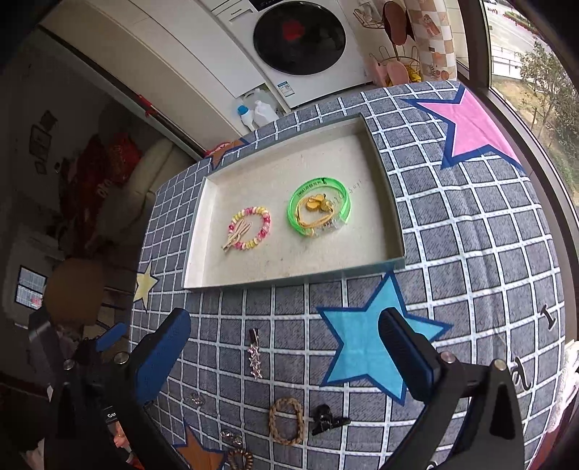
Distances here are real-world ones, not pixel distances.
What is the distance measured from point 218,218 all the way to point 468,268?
1.182ft

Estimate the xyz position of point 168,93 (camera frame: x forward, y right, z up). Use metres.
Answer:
(0.810, -0.581, 0.771)

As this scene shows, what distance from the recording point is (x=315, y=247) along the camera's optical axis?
25.2 centimetres

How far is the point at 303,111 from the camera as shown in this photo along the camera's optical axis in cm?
34.9

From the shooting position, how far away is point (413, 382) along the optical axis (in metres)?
0.065

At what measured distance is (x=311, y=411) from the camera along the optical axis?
187 millimetres

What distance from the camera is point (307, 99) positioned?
1200 millimetres

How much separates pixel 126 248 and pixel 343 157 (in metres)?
1.942

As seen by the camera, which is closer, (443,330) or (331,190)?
(443,330)

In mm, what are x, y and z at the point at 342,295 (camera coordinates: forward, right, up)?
(220, 60, -50)

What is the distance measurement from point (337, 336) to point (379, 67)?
125.8 cm

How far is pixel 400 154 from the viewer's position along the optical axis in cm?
23.8

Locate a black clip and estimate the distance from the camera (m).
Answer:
(327, 419), 0.168 m

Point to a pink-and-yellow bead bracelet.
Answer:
(249, 228)

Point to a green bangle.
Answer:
[344, 205]

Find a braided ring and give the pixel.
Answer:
[285,421]

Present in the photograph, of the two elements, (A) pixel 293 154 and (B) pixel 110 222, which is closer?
(A) pixel 293 154

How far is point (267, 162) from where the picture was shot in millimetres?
346

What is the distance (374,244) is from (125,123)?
170.5 centimetres

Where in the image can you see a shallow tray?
(389, 203)

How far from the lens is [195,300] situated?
326mm

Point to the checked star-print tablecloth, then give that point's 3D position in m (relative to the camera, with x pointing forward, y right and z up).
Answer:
[470,253], at (0.162, 0.185, -0.007)

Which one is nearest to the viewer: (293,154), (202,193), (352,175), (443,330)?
(443,330)
